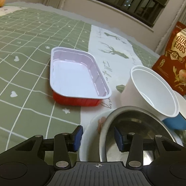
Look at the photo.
(1) What distance is the steel bowl located at (137, 128) from the camera at?
Solution: The steel bowl located at (137, 128) lies at roughly 19.3 cm from the camera.
(2) Tell me the distance from the viewpoint to the white tub located at (152, 92).
Solution: The white tub located at (152, 92) is at a depth of 30.9 cm.
(3) Now find how far the surface at (136, 185) is from the quail-egg bag located at (185, 57).
Solution: The 3D distance between the quail-egg bag located at (185, 57) and the surface at (136, 185) comes to 69.9 cm.
(4) How much distance lies between the surface at (7, 105) and the white tub located at (152, 92), point to point?
Solution: The segment joining the surface at (7, 105) and the white tub located at (152, 92) has a length of 33.3 cm.
(5) Which is the closer of the two, the quail-egg bag located at (185, 57) or the surface at (7, 105)?
Solution: Of the quail-egg bag located at (185, 57) and the surface at (7, 105), nearest the camera position is the surface at (7, 105).
(6) Would you say the surface at (108, 51) or the surface at (145, 80) is farther from the camera?
Solution: In this photo, of the surface at (108, 51) and the surface at (145, 80), the more distant one is the surface at (108, 51).
(7) How far from the camera would you say the surface at (59, 66) is?
Solution: The z-distance from the camera to the surface at (59, 66) is 29.6 cm.
